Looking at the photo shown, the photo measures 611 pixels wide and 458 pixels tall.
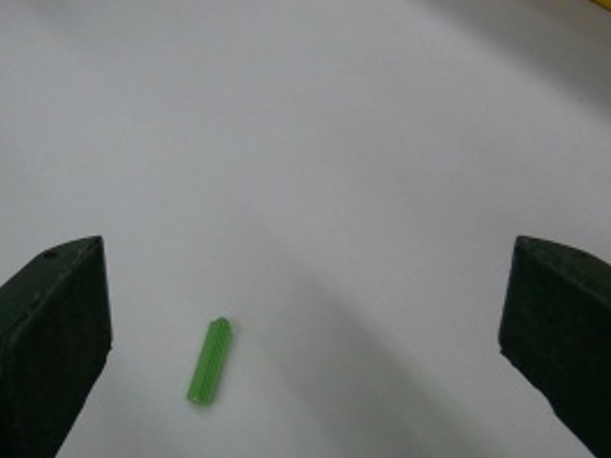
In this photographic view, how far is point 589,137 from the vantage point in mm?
182

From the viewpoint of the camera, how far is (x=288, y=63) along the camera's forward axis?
0.202m

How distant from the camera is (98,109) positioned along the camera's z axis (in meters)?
0.194

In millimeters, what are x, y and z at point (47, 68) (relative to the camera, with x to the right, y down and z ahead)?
(-111, -69, 205)

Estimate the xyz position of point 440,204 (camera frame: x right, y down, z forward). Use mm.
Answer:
(44, -8, 170)

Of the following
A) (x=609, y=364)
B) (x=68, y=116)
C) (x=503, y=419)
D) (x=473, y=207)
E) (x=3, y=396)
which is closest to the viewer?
(x=3, y=396)

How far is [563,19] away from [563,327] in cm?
16.9

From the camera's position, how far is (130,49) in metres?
0.209

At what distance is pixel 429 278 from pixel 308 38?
113 mm

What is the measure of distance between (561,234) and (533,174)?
2.3cm

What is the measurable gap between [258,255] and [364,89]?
0.080 meters

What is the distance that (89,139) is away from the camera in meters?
0.187

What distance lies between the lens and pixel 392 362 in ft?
0.480

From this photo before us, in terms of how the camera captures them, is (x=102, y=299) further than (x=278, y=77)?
No

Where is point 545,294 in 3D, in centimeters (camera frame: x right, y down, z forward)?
(4.1, 1.1, 9.0)

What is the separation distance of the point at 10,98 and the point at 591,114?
0.734 ft

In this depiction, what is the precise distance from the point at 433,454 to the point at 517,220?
77 millimetres

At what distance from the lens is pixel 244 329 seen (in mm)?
151

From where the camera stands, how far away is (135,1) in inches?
8.80

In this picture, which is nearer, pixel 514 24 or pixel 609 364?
pixel 609 364

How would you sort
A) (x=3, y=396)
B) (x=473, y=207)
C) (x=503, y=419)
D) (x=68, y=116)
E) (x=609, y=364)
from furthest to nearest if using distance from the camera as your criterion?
1. (x=68, y=116)
2. (x=473, y=207)
3. (x=503, y=419)
4. (x=609, y=364)
5. (x=3, y=396)

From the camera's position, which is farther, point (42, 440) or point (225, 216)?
point (225, 216)

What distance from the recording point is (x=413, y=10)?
0.705ft
